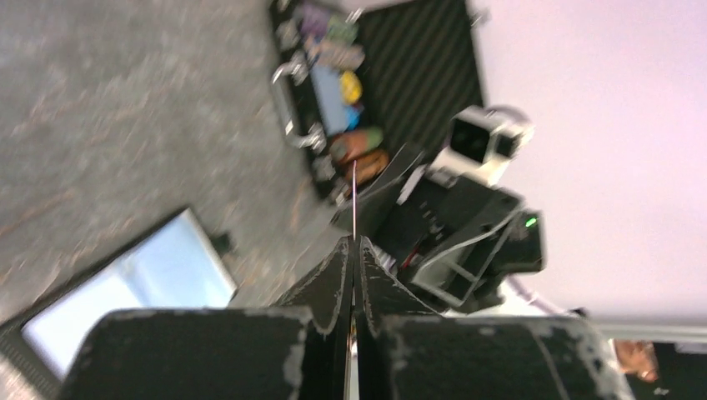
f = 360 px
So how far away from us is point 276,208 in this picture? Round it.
Point 276,208 sits about 44 centimeters away.
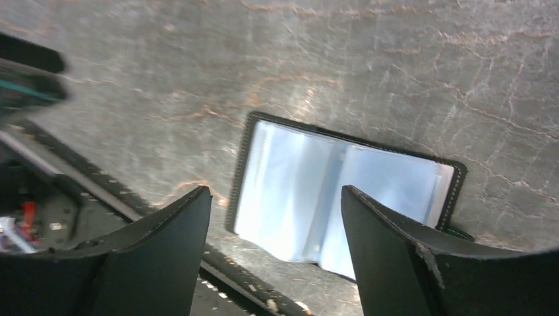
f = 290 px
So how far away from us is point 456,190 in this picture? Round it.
Point 456,190 sits about 18 centimeters away.
